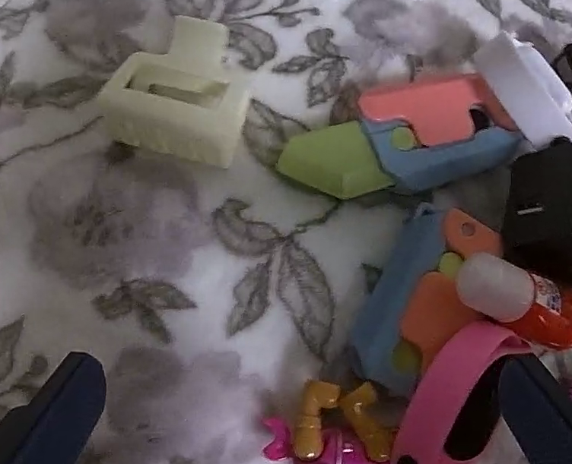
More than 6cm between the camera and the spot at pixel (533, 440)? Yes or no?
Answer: yes
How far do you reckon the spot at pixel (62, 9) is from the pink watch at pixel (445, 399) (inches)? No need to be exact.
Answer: 10in
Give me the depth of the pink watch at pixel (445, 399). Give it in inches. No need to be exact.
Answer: 5in
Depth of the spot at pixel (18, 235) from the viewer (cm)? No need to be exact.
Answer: 17cm
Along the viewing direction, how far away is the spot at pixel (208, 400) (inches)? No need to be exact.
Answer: 6in
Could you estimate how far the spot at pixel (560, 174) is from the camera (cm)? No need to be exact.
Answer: 15cm
